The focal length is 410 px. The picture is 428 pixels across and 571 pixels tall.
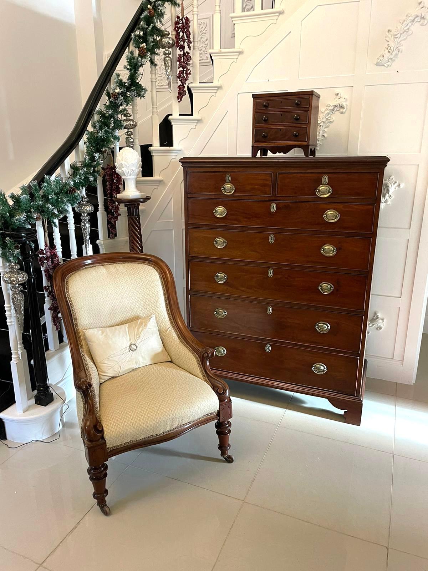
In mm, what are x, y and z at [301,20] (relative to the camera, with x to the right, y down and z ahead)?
(533, -1610, 2480)

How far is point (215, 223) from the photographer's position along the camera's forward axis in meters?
2.42

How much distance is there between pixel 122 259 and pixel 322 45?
1.77 meters

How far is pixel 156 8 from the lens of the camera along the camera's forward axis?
264cm

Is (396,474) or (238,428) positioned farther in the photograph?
(238,428)

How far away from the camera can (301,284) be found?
2.31 metres

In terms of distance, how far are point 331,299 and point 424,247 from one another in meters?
0.78

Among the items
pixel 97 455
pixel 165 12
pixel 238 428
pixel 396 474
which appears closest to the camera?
pixel 97 455

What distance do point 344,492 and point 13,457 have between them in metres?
1.66

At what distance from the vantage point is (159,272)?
2.32 m

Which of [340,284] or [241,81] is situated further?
[241,81]

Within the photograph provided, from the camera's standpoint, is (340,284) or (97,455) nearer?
(97,455)

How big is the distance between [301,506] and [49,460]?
127cm

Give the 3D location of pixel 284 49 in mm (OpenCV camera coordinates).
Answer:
(444, -1490, 2570)

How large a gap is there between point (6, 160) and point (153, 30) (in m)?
1.65

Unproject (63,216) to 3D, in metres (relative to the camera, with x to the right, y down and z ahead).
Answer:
(-0.93, -0.43, 2.50)

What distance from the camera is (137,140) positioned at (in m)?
2.86

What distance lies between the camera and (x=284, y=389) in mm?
2482

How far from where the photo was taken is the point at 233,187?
2316 mm

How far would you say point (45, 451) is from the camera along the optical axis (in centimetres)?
217

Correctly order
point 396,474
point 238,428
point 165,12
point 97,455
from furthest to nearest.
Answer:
point 165,12, point 238,428, point 396,474, point 97,455

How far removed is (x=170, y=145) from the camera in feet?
10.4

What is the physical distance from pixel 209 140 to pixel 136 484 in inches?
87.5
